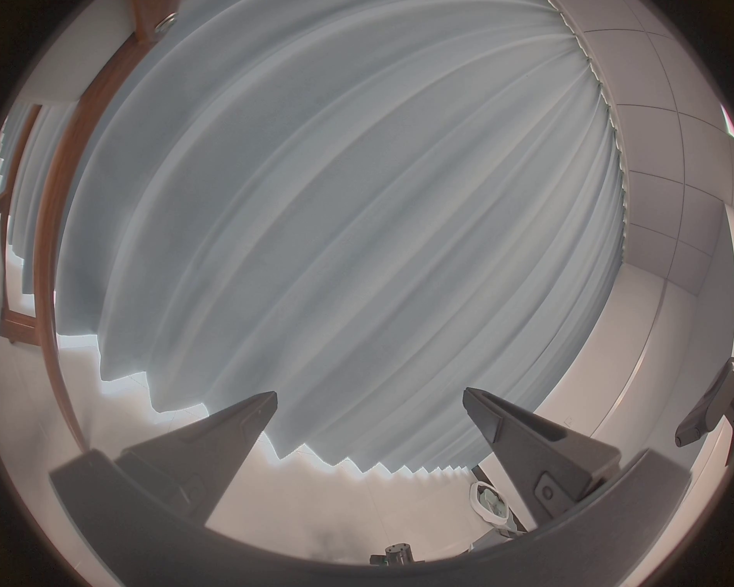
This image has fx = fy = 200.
depth at the spot at pixel (458, 422): 779 millimetres
the spot at pixel (458, 422) to the spot at pixel (441, 342) dist: 555 millimetres
depth reading for the spot at pixel (309, 119): 276 millimetres
